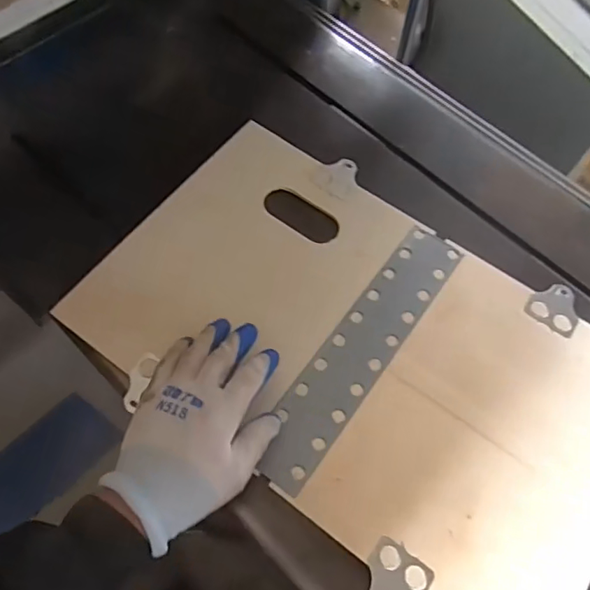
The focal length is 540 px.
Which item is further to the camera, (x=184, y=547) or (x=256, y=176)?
(x=184, y=547)

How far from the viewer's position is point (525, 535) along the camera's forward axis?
17.47 inches

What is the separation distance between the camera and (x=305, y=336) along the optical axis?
1.684ft

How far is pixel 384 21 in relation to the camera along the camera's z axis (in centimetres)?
88.7

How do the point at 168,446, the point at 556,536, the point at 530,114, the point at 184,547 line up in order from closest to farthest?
the point at 168,446
the point at 556,536
the point at 530,114
the point at 184,547

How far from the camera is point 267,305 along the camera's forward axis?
1.734 ft

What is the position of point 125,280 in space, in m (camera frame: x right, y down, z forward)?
(-0.165, -0.014, 0.524)

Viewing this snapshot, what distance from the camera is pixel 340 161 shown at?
608mm

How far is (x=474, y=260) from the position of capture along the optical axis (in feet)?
1.827

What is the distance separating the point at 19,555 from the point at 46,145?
0.467 meters

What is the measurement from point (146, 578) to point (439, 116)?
117.4cm

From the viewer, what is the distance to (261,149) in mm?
608

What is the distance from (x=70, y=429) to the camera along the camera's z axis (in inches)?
35.34

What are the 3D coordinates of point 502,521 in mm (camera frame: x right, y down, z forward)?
(173, 189, 449)

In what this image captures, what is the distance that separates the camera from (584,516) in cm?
44.7

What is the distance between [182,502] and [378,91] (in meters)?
0.541

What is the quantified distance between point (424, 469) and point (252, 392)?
0.164 metres

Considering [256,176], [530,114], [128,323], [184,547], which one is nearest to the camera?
[128,323]

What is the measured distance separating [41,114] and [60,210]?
0.540 ft

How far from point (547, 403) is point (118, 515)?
14.87 inches

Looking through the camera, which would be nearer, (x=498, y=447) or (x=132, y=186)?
(x=498, y=447)

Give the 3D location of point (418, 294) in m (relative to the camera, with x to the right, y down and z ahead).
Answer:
(0.123, 0.000, 0.536)
